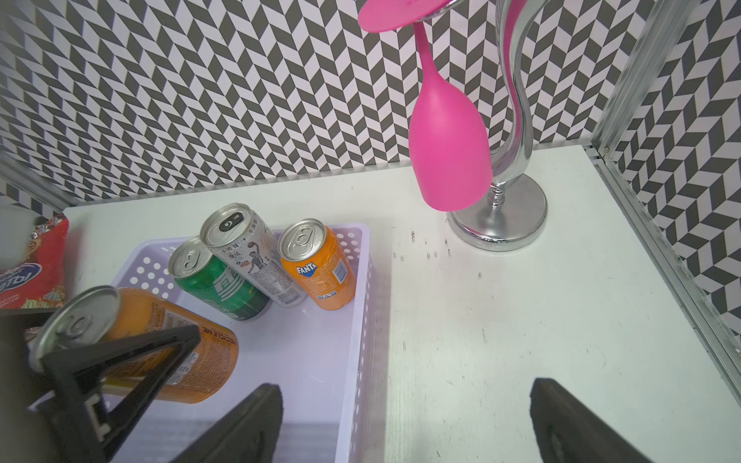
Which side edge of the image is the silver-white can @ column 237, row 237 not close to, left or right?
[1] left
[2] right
2
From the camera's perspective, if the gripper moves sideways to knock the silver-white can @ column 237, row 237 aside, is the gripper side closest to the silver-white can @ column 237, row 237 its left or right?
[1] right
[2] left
2
